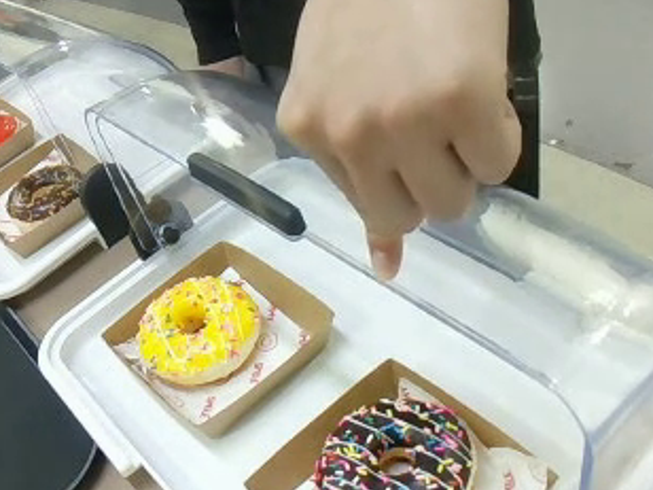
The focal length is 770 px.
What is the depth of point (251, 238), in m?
0.63
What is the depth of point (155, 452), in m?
0.54
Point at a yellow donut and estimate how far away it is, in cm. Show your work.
Pixel: (202, 329)
Edge pixels: (148, 365), (250, 297)
Size in pixels = √((250 − 148)² + (365 − 297)²) = 123 px
Actual size ≈ 8.8 cm
Distance = focal length × actual size ÷ size in pixels = 770 × 8.8 ÷ 123 = 55.1 cm
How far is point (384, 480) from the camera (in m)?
0.43
